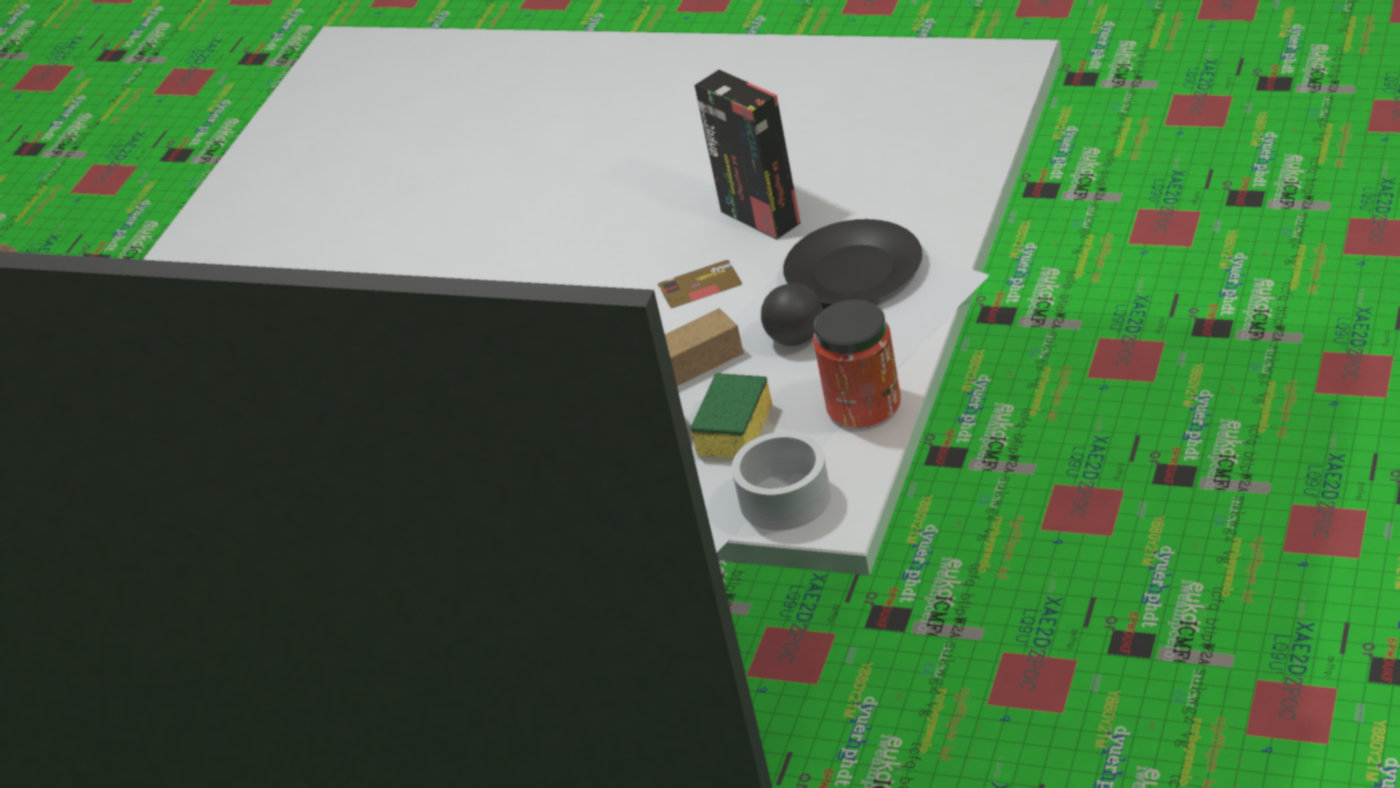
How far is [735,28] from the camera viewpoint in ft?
14.689

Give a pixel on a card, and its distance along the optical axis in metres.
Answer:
(699, 283), 2.695 metres

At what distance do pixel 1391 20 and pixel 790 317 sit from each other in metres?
1.994

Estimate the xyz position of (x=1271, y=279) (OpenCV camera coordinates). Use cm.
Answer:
(86.1, -17.3, 363.6)

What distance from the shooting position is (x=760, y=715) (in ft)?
10.287

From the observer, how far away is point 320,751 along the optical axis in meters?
2.202

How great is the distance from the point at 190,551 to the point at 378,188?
3.216ft

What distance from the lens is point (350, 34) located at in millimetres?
3275

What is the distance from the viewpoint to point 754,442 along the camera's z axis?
2394 millimetres

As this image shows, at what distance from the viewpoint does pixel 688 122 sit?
2.956m

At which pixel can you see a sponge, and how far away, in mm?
[731,414], 2448 mm

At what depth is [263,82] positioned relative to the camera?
15.202ft

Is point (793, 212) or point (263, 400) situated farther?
point (793, 212)

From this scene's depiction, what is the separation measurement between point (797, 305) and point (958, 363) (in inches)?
43.98

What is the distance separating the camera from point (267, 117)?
10.315ft

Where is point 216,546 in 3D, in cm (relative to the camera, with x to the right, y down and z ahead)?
(-41.1, 12.9, 204.9)

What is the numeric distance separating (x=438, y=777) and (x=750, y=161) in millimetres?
844

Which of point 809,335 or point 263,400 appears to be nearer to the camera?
point 263,400

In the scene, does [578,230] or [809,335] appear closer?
[809,335]
